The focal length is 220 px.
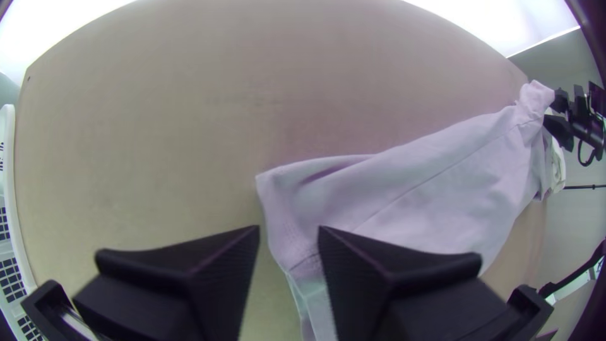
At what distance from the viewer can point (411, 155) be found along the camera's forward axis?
0.426 ft

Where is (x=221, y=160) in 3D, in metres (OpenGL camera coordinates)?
(-0.043, 0.009, -0.136)

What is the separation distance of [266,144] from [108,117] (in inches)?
4.94

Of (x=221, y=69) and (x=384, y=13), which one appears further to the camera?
(x=384, y=13)

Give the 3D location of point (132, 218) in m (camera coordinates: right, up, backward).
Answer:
(-0.108, -0.030, -0.121)

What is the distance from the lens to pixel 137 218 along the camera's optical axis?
12.2cm

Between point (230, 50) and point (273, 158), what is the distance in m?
0.088

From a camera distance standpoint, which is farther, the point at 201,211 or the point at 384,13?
the point at 384,13

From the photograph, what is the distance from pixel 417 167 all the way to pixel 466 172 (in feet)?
0.225

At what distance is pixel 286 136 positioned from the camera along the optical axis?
145 mm

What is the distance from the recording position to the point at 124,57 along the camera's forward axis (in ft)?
0.397

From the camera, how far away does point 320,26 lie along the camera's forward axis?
154mm

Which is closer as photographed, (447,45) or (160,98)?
(160,98)

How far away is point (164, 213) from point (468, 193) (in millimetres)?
243

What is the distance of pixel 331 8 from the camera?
0.158 m

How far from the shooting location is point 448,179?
0.140 meters

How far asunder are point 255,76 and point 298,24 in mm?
64

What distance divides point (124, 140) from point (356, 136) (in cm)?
17.1

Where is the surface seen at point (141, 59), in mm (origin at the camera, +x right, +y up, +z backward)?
(-115, 91, -125)

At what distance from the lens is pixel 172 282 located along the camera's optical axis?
36 millimetres

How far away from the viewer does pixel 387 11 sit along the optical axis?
172mm
